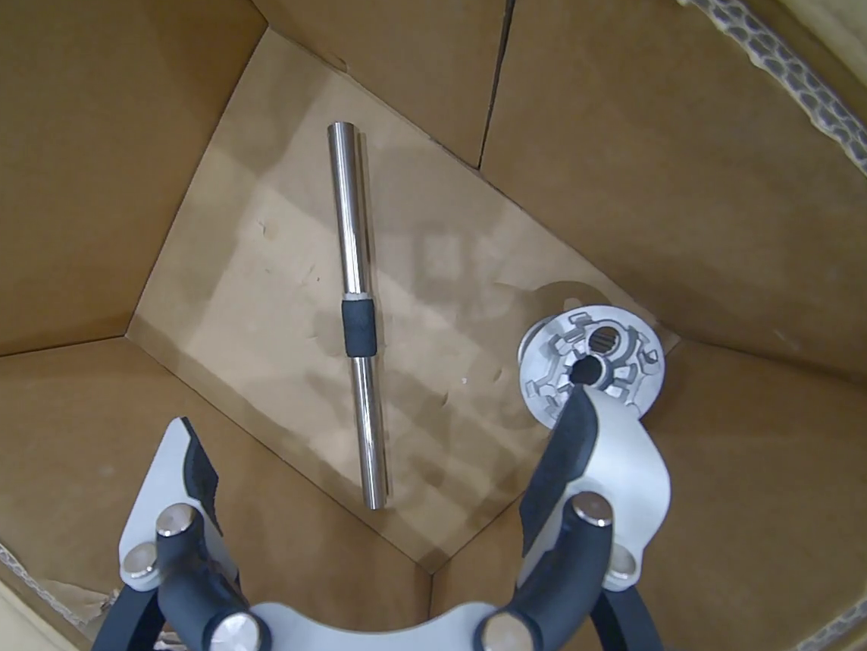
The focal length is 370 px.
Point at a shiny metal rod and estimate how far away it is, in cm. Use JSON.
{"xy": [355, 278], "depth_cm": 20.4}
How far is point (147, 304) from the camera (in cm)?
24.8
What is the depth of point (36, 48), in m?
0.108
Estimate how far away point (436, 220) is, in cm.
20.1
